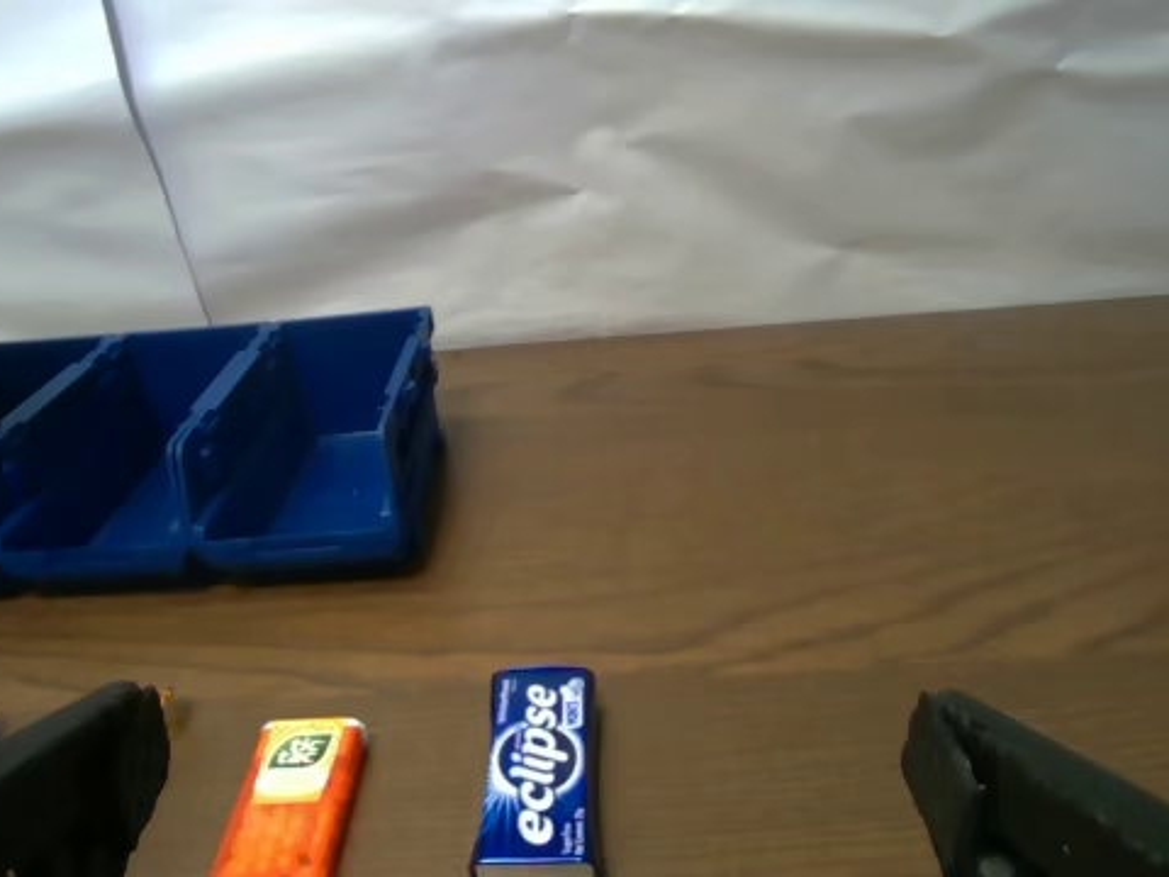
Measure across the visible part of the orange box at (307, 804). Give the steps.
True size ≈ 3.9 cm
Opposite edges: (245, 786), (348, 816)
Apparent size = sqrt((348 - 245)^2 + (816 - 786)^2) = 107 px
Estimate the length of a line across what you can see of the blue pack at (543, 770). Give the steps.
True size ≈ 3.5 cm
Opposite edges: (487, 773), (594, 769)
Apparent size = sqrt((594 - 487)^2 + (773 - 769)^2) = 107 px
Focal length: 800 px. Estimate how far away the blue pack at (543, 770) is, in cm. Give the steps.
Distance = focal length * true size / apparent size = 800 * 3.5 / 107 = 26.2 cm
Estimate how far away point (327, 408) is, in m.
0.51
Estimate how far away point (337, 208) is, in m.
0.57
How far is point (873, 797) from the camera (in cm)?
26.9
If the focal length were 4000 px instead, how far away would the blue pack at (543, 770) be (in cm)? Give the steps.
Distance = focal length * true size / apparent size = 4000 * 3.5 / 107 = 130.8 cm
